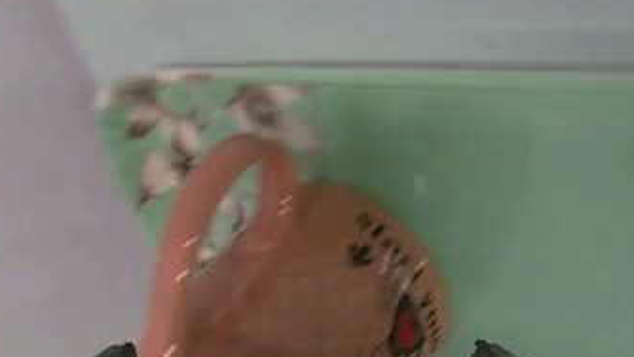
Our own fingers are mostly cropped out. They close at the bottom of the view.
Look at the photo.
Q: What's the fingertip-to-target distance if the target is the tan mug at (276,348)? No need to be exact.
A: About 3 centimetres
